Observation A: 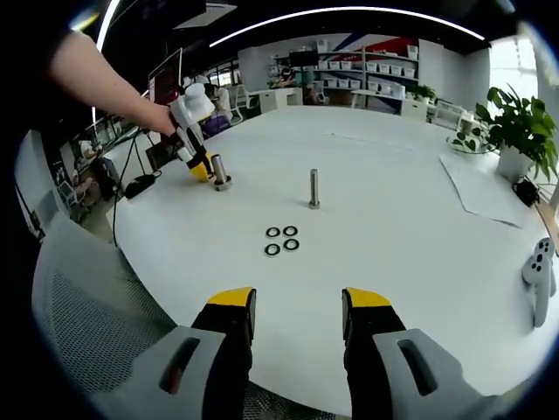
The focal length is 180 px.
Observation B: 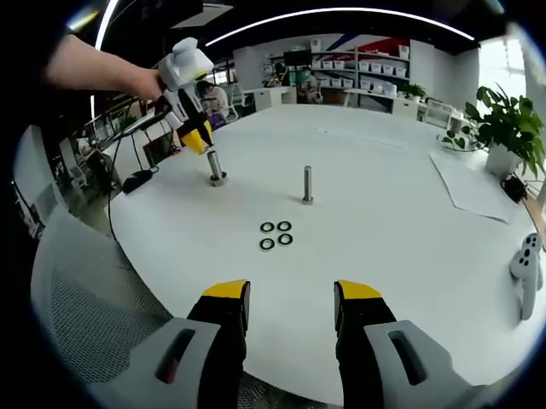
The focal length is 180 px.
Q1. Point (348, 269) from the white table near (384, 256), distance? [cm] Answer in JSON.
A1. {"estimate_cm": 5.0}

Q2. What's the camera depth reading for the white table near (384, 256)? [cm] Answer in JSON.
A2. {"estimate_cm": 18.8}

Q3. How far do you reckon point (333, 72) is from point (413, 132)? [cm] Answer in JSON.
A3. {"estimate_cm": 489.7}

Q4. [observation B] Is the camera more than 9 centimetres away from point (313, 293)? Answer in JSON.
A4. {"estimate": true}

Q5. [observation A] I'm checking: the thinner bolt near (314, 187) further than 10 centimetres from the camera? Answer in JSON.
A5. {"estimate": true}

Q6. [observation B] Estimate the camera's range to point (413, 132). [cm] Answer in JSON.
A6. {"estimate_cm": 55.7}

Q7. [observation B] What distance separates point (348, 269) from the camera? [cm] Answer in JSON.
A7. {"estimate_cm": 18.3}

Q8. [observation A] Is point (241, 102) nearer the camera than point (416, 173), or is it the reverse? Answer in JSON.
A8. {"estimate": "point (416, 173)"}

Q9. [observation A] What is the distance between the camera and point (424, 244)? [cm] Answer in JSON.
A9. {"estimate_cm": 19.7}

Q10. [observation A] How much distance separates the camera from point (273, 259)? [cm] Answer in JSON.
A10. {"estimate_cm": 21.1}

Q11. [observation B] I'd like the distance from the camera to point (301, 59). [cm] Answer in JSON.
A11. {"estimate_cm": 296.0}

